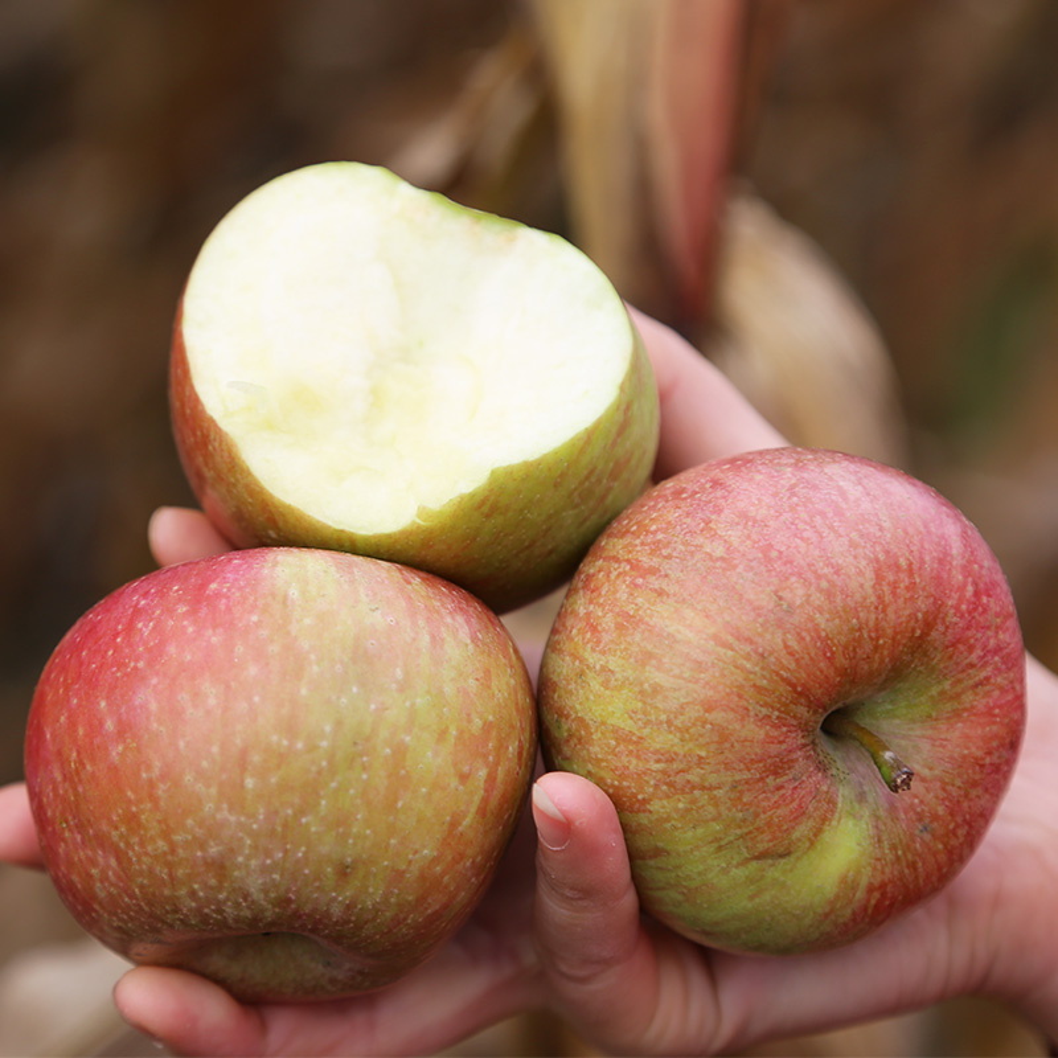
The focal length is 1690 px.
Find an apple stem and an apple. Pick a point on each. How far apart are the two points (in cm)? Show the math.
Apple stem: pixel (873, 747), depth ≈ 26.2 cm
Apple: pixel (279, 766), depth ≈ 24.6 cm
Difference in the image plane ≈ 9.0 cm
Depth difference = 26.2 - 24.6 = 1.6 cm
Distance = √(difference in the image plane² + depth difference²) = √(9.0² + 1.6²) = 9.1 cm
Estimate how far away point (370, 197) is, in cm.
29.5
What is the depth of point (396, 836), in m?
0.251
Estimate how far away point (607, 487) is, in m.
0.287
